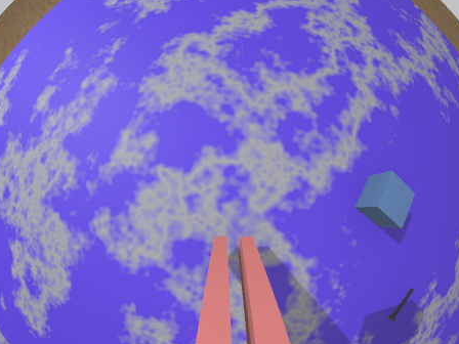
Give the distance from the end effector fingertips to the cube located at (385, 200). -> 10.2 cm
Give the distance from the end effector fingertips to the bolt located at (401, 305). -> 16.2 cm
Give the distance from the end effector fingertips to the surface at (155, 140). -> 8.8 cm
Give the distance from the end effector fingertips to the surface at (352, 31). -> 22.9 cm
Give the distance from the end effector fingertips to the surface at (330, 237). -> 7.0 cm
